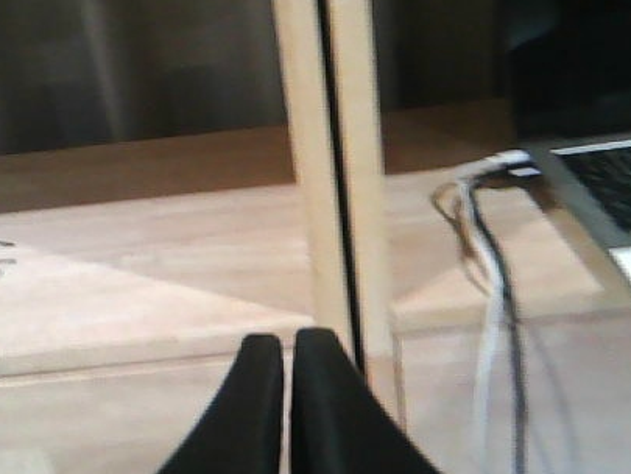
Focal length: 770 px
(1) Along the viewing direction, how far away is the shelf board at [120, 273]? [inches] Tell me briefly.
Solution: Around 19.0 inches.
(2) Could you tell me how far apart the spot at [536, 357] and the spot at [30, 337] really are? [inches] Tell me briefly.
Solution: roughly 11.2 inches
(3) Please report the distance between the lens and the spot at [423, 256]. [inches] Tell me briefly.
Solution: Around 18.4 inches.
